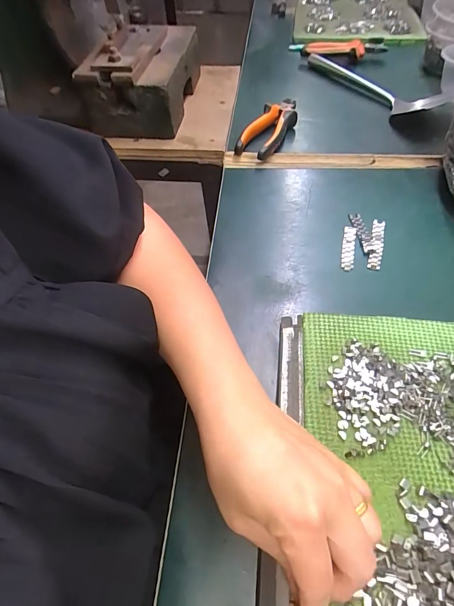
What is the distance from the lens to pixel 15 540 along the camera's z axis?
0.481ft

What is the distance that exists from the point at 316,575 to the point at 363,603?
7.0cm

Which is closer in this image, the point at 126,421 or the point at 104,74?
the point at 126,421

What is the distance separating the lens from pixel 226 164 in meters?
0.506

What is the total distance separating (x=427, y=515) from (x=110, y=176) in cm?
32.6

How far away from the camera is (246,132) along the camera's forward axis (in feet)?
1.684

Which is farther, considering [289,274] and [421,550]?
[289,274]

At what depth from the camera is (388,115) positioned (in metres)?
0.575

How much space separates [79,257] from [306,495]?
20.2 centimetres

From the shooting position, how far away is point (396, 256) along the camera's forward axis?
0.388 m

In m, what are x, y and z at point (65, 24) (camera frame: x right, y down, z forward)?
(-0.240, -0.414, 0.539)

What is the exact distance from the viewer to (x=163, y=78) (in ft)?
1.762

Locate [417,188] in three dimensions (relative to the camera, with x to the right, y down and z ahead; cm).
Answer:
(24.5, -14.7, 45.4)

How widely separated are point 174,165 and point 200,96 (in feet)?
0.735

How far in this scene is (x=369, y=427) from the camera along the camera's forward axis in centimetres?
26.8

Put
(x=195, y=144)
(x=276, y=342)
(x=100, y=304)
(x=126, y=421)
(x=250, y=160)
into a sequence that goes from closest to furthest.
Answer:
(x=126, y=421)
(x=100, y=304)
(x=276, y=342)
(x=250, y=160)
(x=195, y=144)

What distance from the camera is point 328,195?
443 mm

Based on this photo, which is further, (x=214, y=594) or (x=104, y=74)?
(x=104, y=74)

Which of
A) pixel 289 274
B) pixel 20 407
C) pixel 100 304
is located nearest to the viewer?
pixel 20 407

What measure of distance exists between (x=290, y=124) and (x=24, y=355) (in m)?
0.503

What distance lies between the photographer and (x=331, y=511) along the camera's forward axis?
0.179 m

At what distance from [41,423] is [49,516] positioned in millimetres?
42

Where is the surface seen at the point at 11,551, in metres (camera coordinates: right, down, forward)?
(-0.087, 0.101, 0.145)
